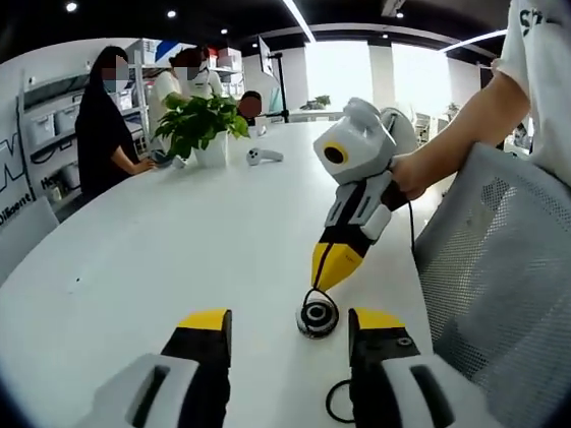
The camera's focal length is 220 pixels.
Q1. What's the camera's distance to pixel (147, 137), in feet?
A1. approx. 6.8 ft

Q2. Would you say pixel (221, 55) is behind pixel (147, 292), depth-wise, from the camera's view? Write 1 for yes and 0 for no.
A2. 1

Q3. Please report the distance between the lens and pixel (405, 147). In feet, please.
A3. approx. 2.5 ft

